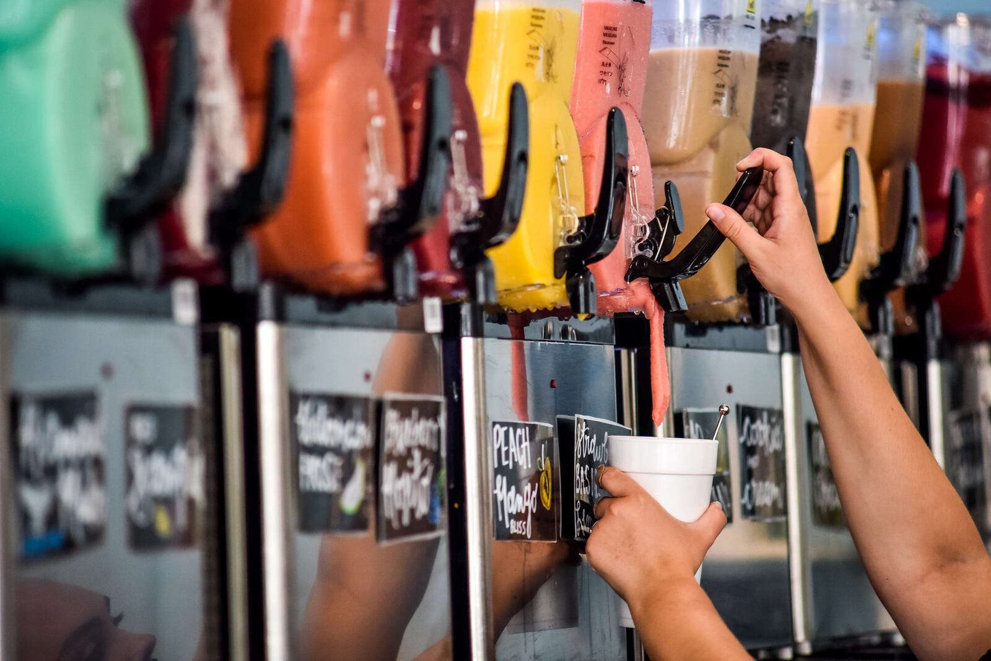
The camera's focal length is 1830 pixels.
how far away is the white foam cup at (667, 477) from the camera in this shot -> About 1420 mm
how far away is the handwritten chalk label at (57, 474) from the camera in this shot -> About 1122 mm
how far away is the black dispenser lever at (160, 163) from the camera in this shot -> About 1075 mm
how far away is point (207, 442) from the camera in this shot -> About 1227 mm
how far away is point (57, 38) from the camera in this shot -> About 1053 mm
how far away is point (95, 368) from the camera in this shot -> About 1154 mm
